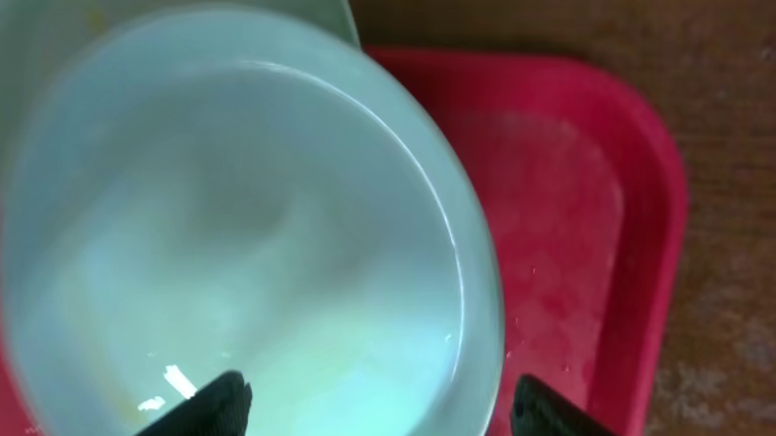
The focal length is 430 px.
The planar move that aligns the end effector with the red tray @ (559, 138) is 0.068 m right and 0.038 m up.
